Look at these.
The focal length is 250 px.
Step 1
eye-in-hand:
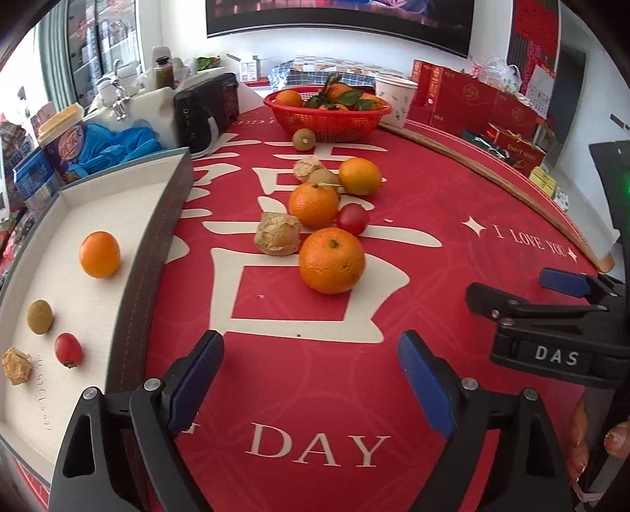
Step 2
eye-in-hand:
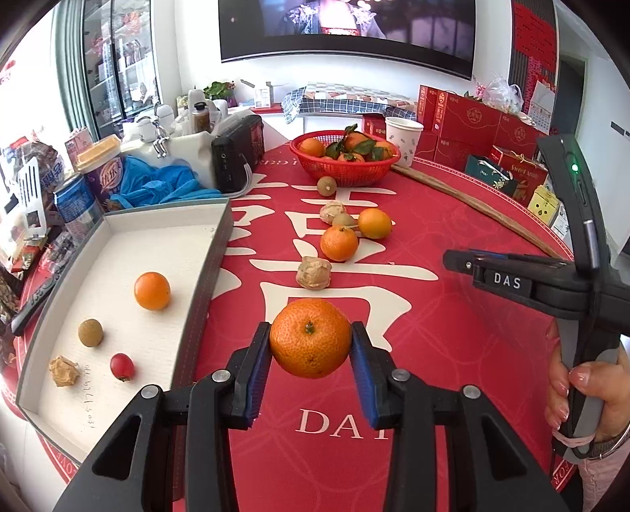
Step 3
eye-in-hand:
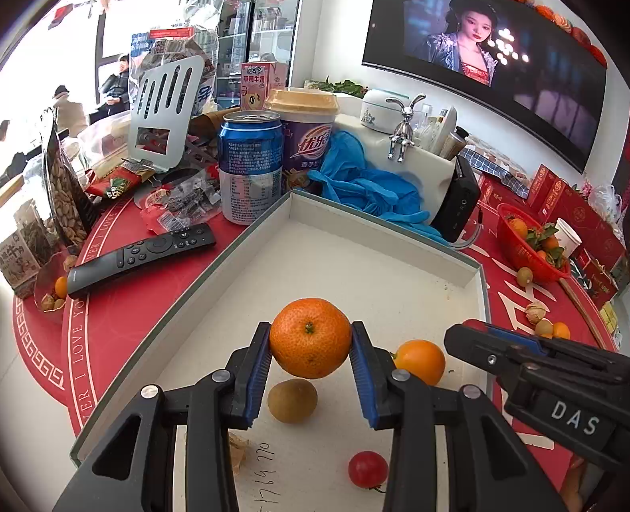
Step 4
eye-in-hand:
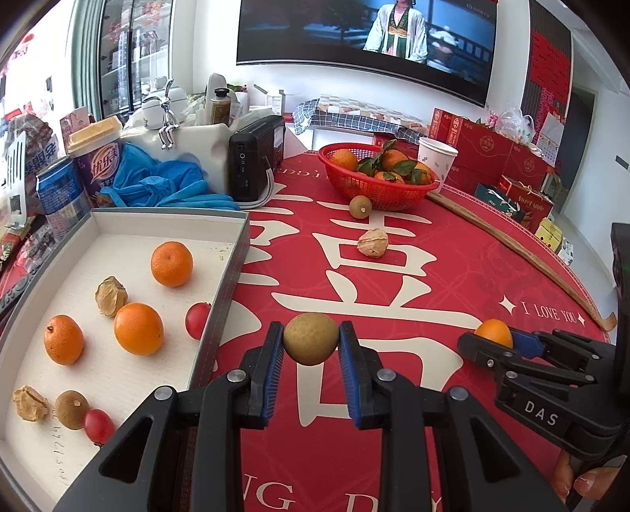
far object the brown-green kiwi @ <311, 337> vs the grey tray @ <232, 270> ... The grey tray
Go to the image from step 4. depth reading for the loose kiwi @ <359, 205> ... 266 mm
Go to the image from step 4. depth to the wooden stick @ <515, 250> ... 274 mm
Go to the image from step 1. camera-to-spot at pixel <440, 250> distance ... 170 mm
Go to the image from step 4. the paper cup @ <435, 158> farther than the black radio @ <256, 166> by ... 87 mm
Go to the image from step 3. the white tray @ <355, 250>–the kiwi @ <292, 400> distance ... 157 mm
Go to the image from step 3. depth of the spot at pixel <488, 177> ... 1180 mm
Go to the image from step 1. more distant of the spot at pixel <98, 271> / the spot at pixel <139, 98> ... The spot at pixel <139, 98>
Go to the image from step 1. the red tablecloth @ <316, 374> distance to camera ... 111 mm
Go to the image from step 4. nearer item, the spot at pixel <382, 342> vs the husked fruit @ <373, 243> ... The spot at pixel <382, 342>
